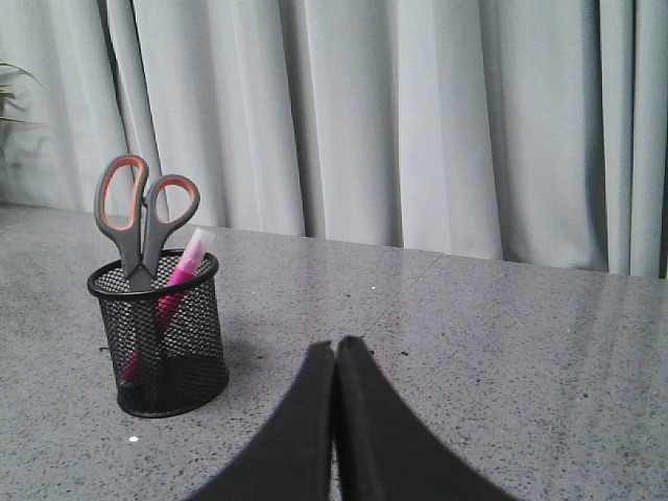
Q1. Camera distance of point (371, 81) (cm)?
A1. ~66.6 cm

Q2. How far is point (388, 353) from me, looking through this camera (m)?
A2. ~0.427 m

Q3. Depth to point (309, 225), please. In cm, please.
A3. ~78.1 cm

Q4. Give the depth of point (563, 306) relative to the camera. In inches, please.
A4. ~19.7 in

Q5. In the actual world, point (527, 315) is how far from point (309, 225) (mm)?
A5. ~383 mm

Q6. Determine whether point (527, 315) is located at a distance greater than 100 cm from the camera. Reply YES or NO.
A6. NO

